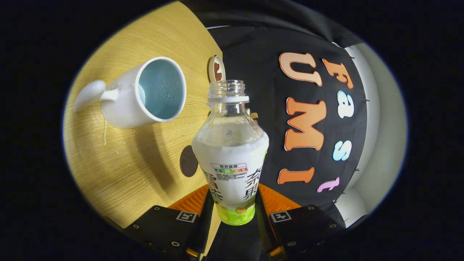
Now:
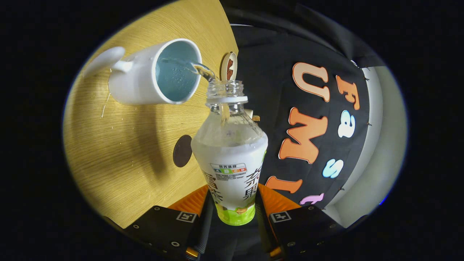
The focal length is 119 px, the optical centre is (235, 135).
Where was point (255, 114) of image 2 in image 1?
[252, 111]
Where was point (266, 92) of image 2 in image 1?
[258, 88]
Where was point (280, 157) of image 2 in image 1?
[286, 149]
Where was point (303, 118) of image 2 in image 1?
[301, 106]
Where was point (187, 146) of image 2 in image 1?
[192, 156]
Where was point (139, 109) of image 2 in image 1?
[138, 130]
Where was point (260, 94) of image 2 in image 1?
[252, 91]
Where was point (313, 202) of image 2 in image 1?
[330, 188]
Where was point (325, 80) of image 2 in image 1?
[313, 65]
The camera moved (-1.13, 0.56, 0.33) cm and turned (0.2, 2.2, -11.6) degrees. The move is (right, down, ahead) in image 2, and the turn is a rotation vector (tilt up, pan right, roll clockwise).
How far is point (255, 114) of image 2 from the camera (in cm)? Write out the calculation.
Same point in image 1: (252, 111)
Lens distortion: small
Without the rotation = (252, 111) rotated by (-0.2, -2.2, 11.6) degrees = (252, 115)
Shift in x = 252 − 255 = -3 px, too small to triangulate
Depth by eye ≈ 69.1 cm
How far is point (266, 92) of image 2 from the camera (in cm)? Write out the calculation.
Same point in image 1: (258, 88)
Lens distortion: too large to triangulate
Depth by eye ≈ 66.7 cm
